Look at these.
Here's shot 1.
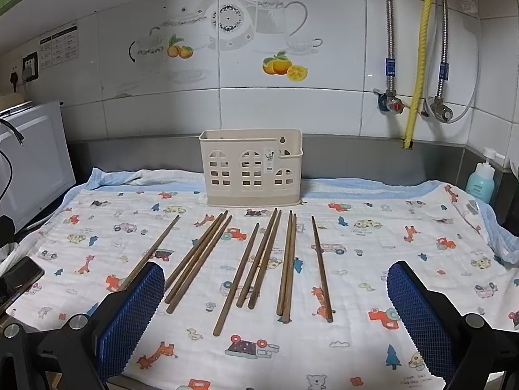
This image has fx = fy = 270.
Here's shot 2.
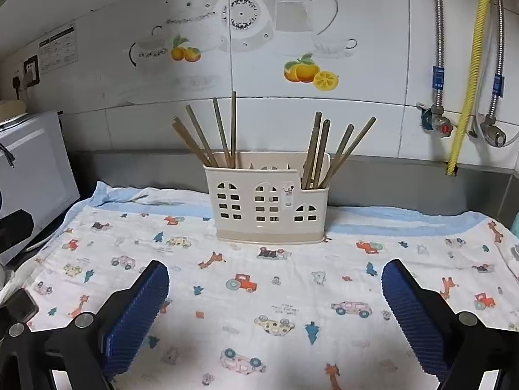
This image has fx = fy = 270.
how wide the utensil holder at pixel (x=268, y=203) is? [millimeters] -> roughly 187 millimeters
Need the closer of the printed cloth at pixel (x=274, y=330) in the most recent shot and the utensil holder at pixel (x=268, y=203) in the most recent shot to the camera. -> The closer one is the printed cloth.
